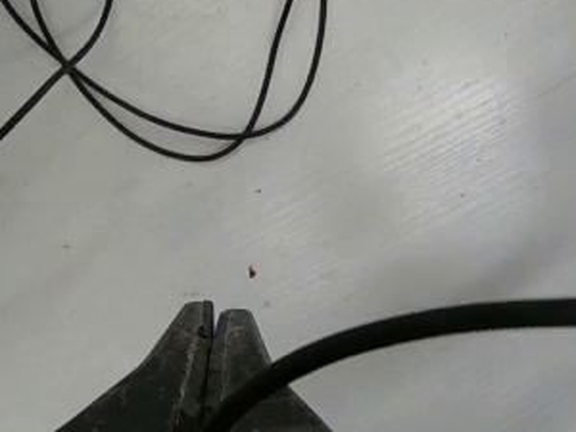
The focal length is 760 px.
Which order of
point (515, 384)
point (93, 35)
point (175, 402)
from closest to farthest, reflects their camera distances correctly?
point (175, 402)
point (93, 35)
point (515, 384)

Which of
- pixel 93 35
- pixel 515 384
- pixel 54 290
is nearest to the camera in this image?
pixel 93 35

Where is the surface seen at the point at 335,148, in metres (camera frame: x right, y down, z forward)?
(0.019, -0.028, 0.317)

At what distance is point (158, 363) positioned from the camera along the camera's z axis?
0.358 feet

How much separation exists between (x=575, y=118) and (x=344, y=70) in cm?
10.0

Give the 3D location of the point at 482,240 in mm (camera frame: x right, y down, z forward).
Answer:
(84, 11, 333)

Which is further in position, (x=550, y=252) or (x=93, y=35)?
(x=550, y=252)

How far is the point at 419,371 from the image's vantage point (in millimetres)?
345

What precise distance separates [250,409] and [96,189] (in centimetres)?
23.4

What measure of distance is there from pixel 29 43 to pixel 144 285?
0.360 ft

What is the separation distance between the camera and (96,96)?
0.30 m

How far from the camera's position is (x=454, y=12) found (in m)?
0.31

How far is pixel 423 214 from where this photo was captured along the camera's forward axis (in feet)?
1.07

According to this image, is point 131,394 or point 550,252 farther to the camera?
point 550,252

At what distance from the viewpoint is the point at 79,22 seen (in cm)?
29.5

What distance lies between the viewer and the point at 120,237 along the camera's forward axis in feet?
1.04

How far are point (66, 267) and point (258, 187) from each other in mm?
89

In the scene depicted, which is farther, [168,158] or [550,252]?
[550,252]

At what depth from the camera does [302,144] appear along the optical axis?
31.5 centimetres

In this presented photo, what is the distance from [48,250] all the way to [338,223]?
0.12m

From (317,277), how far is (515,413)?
11.7 cm

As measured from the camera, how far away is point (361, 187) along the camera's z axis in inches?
12.67

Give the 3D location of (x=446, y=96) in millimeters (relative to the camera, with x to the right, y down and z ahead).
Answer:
(65, -49, 317)
